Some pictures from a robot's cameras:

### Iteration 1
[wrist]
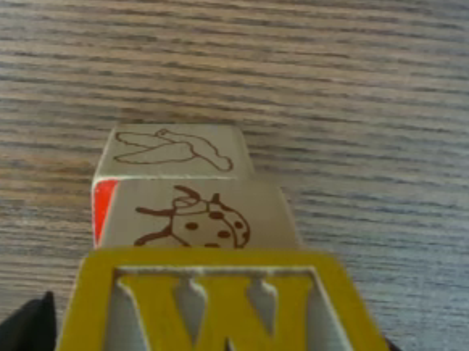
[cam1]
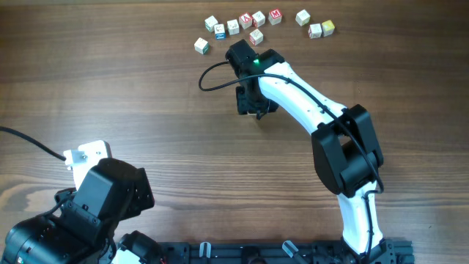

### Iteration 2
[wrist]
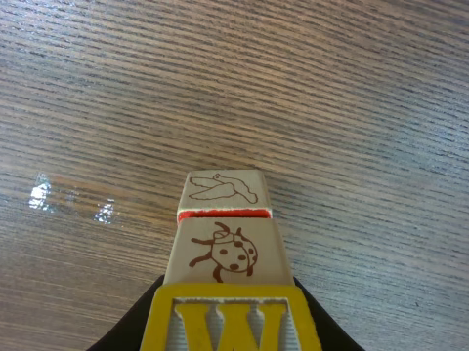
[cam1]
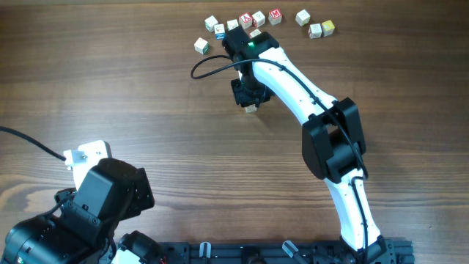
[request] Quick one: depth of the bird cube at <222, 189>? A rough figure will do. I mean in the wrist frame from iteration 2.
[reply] About 11 cm
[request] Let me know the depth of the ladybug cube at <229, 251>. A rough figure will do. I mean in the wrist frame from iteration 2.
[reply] About 8 cm
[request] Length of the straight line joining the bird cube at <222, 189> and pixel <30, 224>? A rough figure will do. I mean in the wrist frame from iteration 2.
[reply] About 9 cm
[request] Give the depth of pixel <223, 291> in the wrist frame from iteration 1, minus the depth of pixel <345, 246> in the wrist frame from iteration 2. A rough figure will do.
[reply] -7 cm
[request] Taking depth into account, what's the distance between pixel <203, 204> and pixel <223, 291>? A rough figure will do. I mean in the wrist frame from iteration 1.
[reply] About 2 cm
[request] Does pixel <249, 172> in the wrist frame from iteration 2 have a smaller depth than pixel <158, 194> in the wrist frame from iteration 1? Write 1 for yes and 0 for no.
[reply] 0
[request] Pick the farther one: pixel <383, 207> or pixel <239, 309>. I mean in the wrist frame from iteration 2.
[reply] Pixel <383, 207>
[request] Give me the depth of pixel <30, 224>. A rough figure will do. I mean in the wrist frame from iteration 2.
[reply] About 13 cm
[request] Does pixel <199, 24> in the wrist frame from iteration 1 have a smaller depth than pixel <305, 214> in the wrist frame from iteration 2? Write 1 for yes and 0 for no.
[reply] 1
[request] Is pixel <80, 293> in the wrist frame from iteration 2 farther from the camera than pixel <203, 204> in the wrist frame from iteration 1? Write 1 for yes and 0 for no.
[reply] 1
